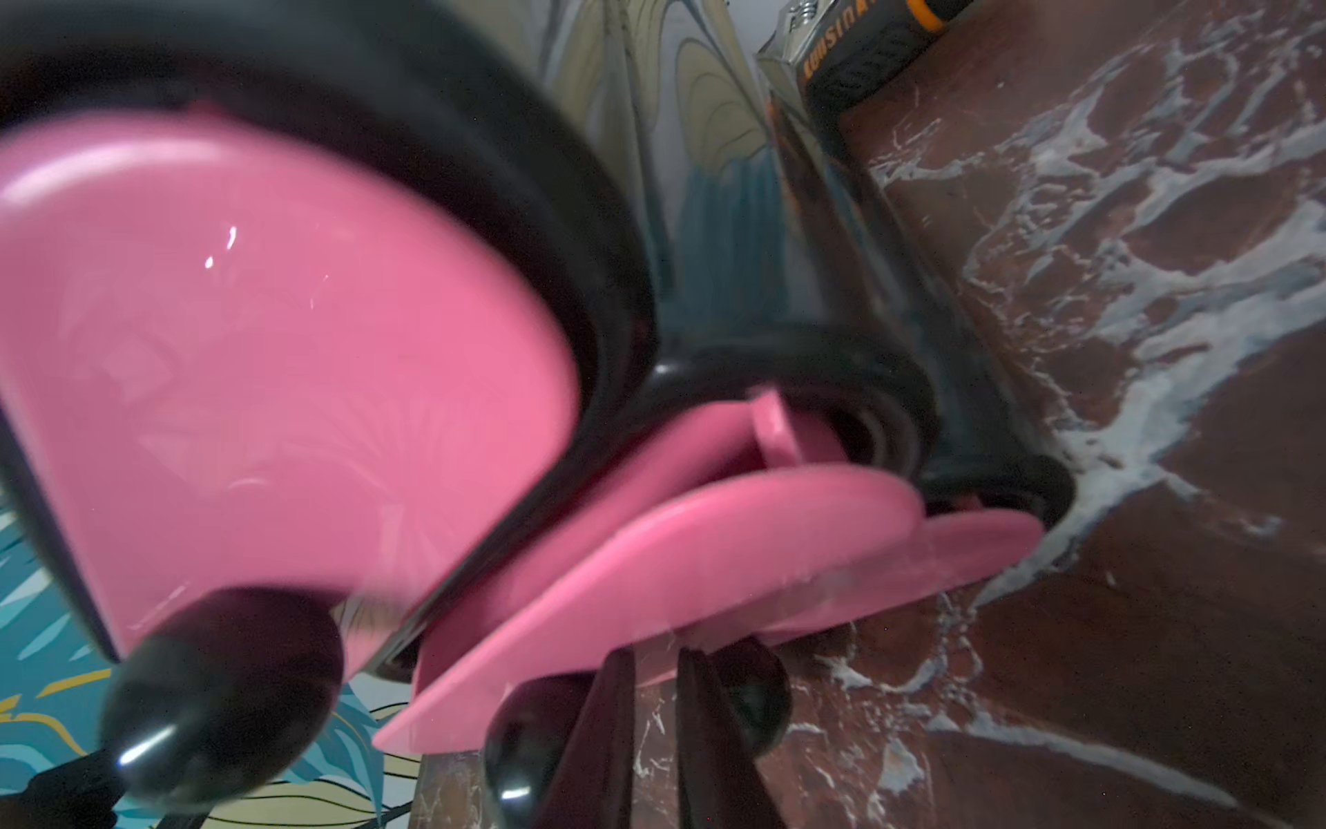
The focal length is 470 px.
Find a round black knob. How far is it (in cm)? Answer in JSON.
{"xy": [228, 686], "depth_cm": 6.9}
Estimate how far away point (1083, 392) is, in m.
0.119
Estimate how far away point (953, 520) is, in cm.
8.6
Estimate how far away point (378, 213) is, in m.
0.041
